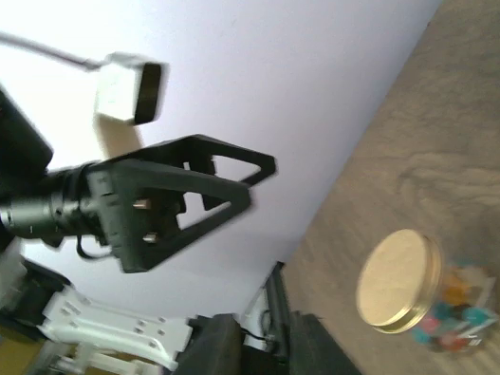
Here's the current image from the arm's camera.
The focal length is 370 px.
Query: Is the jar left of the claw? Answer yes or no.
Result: No
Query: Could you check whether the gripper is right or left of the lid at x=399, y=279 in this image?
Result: left
